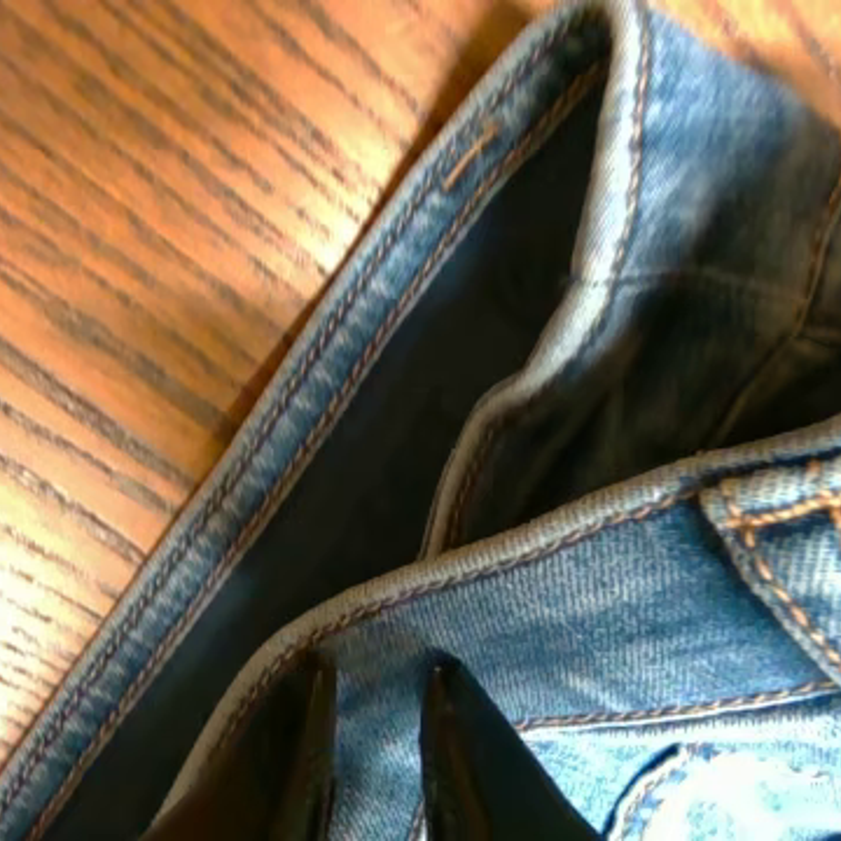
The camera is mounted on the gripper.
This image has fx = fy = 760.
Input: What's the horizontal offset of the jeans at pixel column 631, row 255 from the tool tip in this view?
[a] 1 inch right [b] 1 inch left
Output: a
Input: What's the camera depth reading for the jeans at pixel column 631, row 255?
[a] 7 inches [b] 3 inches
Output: b
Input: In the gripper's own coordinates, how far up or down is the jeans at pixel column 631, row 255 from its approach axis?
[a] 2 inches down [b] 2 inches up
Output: b
